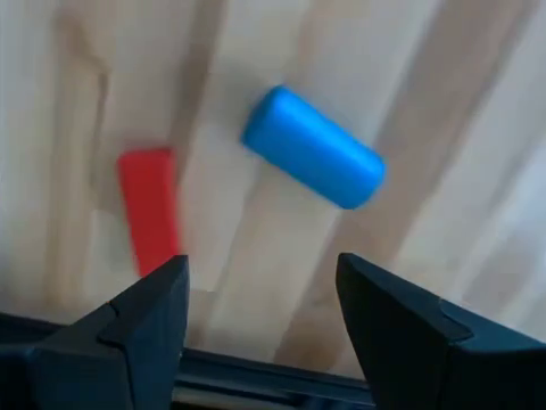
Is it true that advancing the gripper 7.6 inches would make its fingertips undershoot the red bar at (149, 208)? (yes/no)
No

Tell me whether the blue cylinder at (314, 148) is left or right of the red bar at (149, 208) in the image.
Right

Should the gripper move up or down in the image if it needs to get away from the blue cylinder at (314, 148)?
Down

